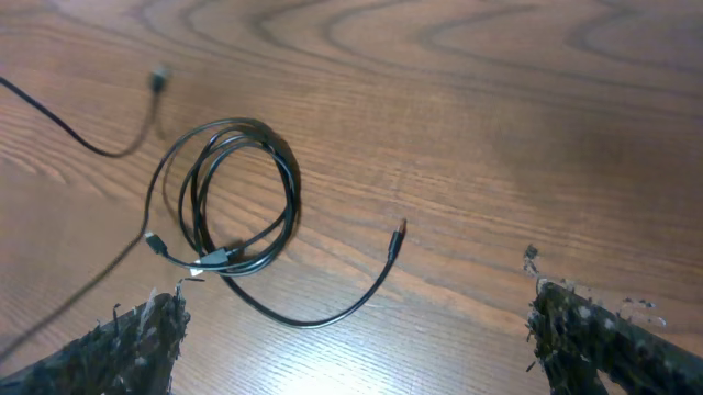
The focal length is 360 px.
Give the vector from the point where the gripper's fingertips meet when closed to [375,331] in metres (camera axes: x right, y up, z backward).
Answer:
(0.023, -0.082, -0.210)

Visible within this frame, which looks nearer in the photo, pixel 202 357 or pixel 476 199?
pixel 476 199

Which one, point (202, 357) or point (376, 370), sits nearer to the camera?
point (376, 370)

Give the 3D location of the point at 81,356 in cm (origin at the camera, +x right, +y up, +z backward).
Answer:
(-4.8, -2.9, -6.4)

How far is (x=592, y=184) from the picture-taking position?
0.916ft

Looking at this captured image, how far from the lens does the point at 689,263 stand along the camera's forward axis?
0.251 m

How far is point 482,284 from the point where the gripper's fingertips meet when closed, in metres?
0.225

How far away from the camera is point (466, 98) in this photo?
0.324m

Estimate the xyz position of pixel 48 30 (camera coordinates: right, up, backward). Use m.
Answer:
(-0.455, 0.252, -0.537)

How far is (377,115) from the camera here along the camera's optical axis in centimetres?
34.7

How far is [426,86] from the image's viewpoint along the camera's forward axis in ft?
1.109

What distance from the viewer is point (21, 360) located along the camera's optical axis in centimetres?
41.5

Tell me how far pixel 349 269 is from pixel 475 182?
13.4 centimetres

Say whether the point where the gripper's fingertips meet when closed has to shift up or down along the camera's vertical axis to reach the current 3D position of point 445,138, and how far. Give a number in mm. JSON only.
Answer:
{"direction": "up", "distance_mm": 86}

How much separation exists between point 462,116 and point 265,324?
265 mm

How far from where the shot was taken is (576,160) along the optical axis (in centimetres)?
28.6

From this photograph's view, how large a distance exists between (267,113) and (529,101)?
0.843 feet

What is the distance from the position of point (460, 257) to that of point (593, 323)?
0.754 ft

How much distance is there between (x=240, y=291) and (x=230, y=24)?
0.314 meters

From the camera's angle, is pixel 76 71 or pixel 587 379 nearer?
pixel 587 379

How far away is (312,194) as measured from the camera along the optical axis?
34.9 cm

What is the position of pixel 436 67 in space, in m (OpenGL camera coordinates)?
(0.084, 0.123, -0.339)

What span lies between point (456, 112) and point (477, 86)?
0.031m

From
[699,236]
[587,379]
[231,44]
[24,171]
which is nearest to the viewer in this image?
[587,379]

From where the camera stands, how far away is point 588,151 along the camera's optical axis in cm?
28.5

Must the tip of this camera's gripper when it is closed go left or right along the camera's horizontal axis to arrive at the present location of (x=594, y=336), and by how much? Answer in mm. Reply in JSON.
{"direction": "right", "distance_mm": 50}

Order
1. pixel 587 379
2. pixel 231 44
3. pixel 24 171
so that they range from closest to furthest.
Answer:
pixel 587 379
pixel 231 44
pixel 24 171
